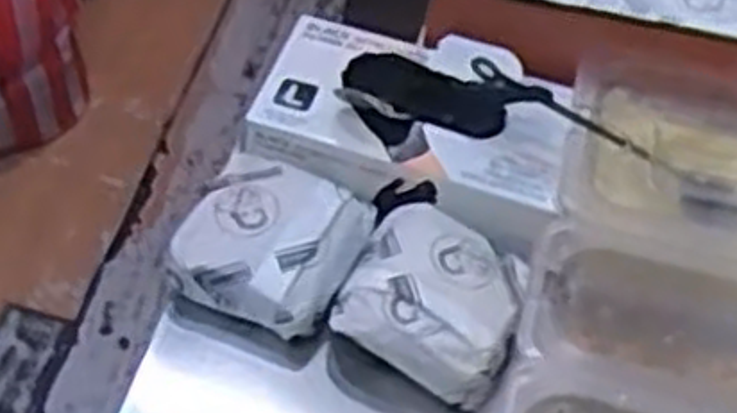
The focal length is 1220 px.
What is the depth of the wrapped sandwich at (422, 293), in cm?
75.9
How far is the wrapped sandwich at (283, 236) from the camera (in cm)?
78.6
